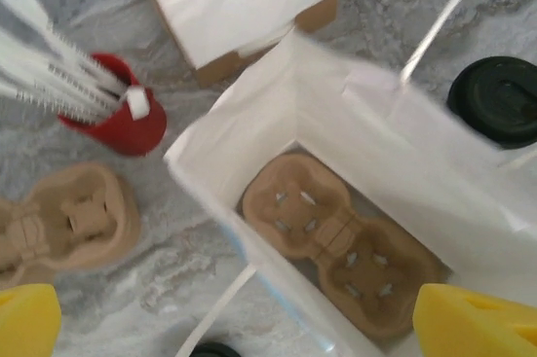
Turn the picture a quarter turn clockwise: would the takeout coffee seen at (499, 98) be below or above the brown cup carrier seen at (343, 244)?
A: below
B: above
A
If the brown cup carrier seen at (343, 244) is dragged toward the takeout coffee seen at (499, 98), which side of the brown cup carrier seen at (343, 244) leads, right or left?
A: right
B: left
A
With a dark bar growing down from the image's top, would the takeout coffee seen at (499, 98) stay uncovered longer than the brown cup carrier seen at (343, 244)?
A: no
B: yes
A
